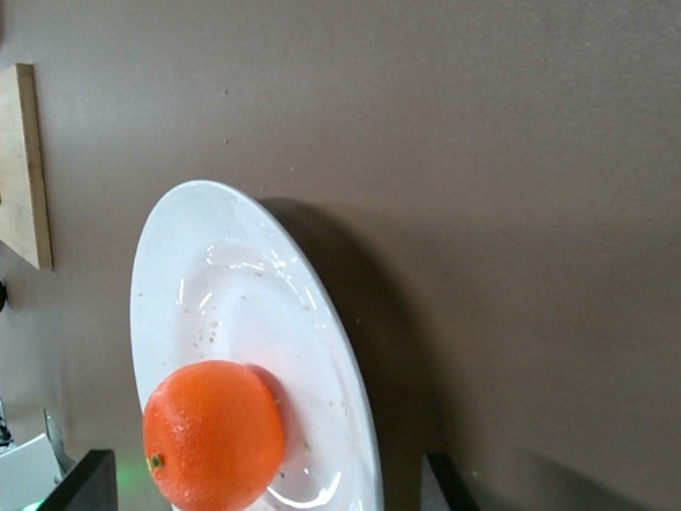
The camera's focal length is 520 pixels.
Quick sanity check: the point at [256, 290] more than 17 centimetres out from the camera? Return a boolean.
True
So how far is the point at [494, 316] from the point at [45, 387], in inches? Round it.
32 inches
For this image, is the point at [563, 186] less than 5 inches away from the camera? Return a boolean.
False
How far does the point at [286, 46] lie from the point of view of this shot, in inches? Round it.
9 inches
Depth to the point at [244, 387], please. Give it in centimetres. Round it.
25 centimetres
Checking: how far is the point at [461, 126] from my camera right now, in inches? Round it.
7 inches
